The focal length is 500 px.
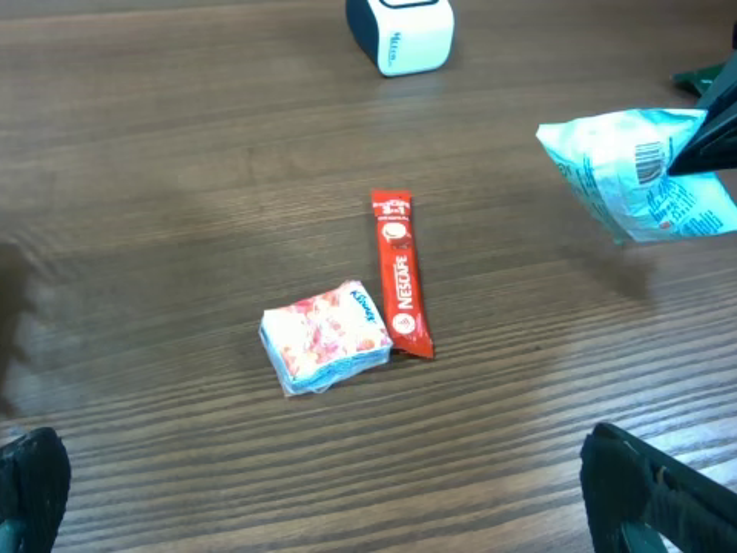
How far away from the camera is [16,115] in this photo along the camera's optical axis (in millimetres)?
432

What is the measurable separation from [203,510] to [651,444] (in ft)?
0.89

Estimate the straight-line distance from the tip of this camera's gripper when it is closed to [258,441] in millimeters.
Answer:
209

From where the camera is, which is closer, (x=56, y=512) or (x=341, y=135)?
(x=56, y=512)

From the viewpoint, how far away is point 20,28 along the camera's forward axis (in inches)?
20.44

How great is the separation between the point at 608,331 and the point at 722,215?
102mm

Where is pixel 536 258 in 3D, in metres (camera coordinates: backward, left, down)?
(-0.404, -0.131, -0.014)

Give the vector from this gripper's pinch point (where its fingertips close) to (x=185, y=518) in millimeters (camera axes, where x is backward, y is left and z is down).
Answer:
(-162, 89, 95)

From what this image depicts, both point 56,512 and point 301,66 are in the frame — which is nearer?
point 56,512

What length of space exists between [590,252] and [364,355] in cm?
22.4

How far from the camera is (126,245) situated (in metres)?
0.36

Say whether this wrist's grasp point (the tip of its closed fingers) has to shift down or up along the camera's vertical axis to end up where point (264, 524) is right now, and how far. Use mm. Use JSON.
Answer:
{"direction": "down", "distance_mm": 98}

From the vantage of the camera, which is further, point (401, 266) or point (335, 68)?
point (335, 68)

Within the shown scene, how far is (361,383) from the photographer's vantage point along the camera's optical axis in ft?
1.04

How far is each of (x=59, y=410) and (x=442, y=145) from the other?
1.251 feet

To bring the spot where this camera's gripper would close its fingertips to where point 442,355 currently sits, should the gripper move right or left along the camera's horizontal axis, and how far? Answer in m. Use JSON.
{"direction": "right", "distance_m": 0.058}

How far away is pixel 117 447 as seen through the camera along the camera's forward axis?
272mm

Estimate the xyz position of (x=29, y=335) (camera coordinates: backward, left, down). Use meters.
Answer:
(-0.306, 0.221, 0.039)

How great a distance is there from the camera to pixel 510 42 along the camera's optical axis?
0.62m

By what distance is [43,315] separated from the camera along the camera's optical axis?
316mm

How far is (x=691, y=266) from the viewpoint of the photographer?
1.382 ft

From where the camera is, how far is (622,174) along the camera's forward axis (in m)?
0.30

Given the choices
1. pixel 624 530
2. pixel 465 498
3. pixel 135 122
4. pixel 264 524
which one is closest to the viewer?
pixel 624 530

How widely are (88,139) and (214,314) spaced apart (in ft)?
0.74

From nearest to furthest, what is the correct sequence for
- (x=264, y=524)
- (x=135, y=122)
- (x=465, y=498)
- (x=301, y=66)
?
(x=264, y=524) → (x=465, y=498) → (x=135, y=122) → (x=301, y=66)

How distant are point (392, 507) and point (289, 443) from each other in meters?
0.07

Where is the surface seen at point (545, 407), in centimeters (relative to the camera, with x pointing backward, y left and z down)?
(-32.6, -11.2, 8.4)
